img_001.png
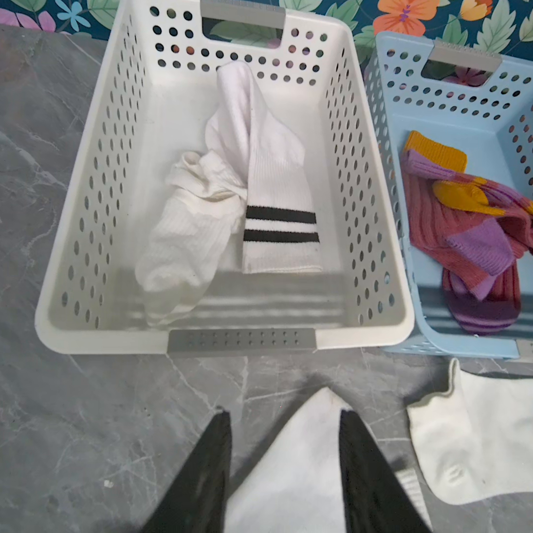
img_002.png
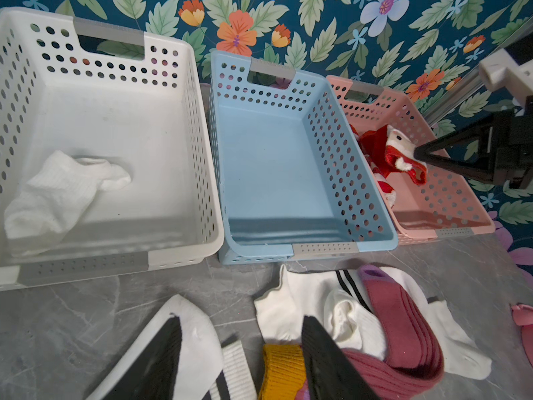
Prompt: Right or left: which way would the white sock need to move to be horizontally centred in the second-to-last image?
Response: Left.

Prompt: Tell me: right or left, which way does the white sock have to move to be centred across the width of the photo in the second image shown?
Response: Right.

